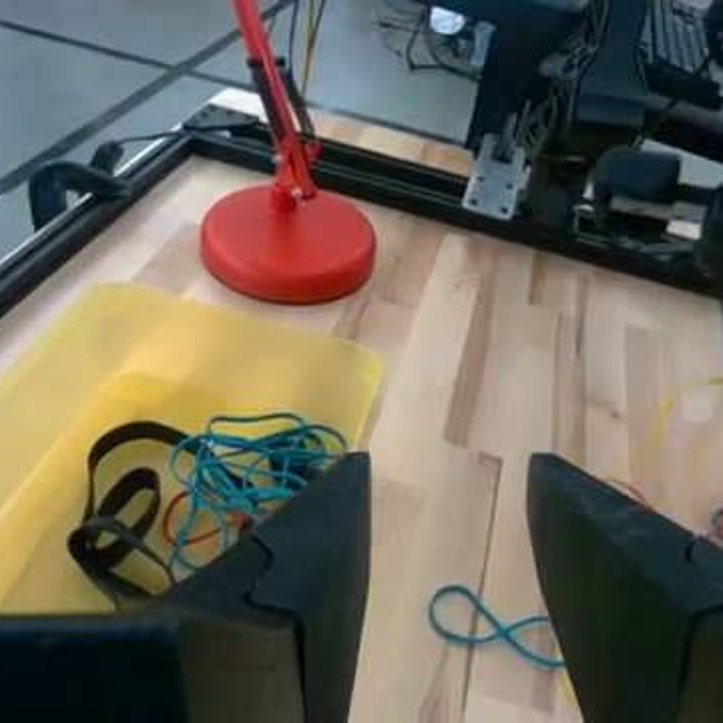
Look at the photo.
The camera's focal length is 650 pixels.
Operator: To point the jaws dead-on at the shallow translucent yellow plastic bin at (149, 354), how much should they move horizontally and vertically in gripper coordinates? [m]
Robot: 0.173m left, 0.083m down.
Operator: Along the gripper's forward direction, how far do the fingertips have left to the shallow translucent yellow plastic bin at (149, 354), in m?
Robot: ~0.311m.
